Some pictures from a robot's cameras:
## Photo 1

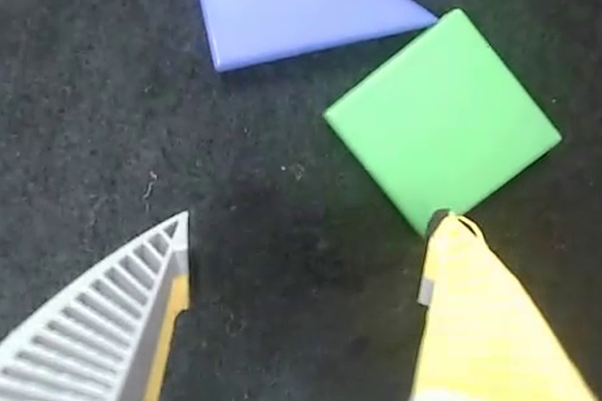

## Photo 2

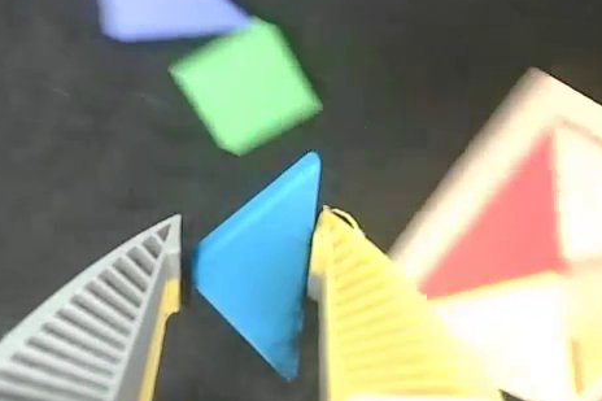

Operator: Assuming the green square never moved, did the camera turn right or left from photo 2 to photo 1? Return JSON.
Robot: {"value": "left"}
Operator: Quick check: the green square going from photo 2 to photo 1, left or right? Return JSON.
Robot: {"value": "right"}
